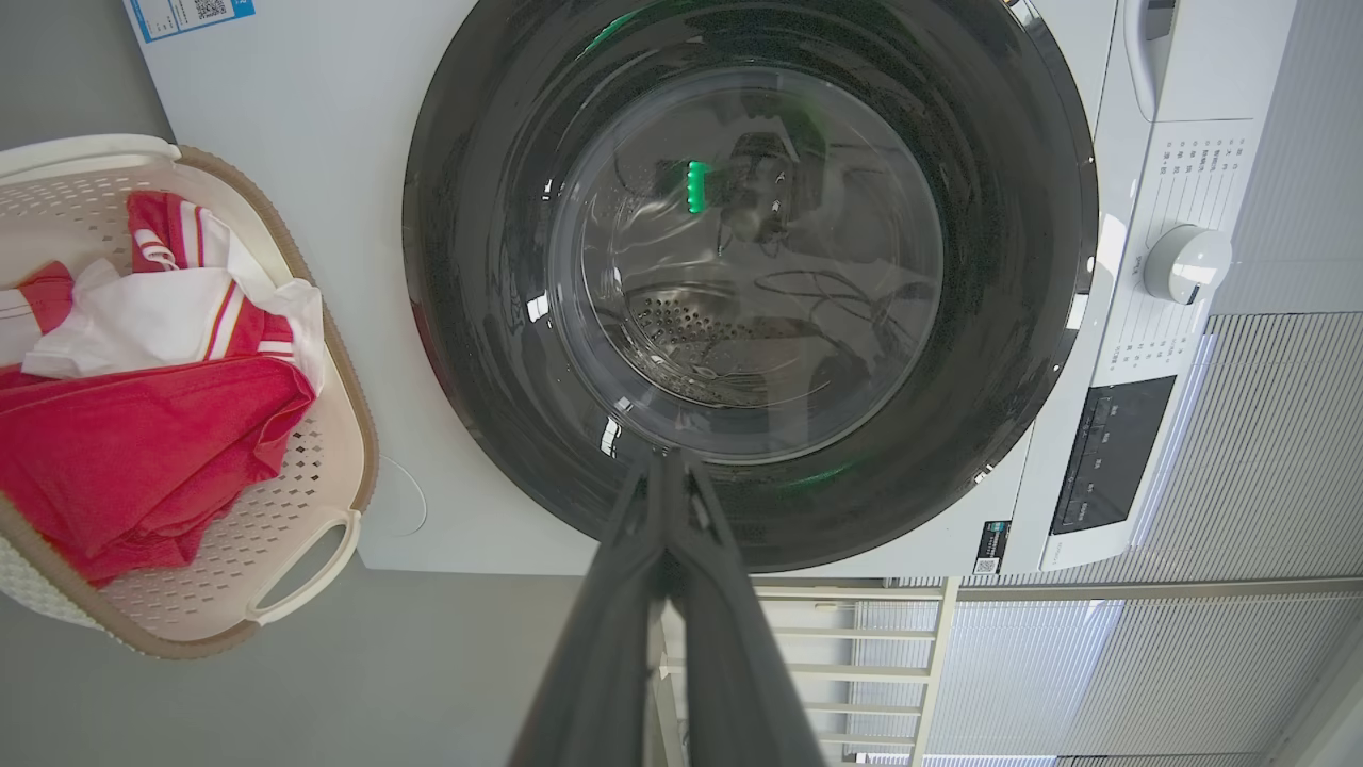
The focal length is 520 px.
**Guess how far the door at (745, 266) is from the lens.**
Estimated at 0.389 m.

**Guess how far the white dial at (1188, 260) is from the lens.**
Estimated at 0.311 m.

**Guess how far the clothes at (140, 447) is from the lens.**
Estimated at 0.298 m.

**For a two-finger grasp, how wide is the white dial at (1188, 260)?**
I'd estimate 0.045 m.

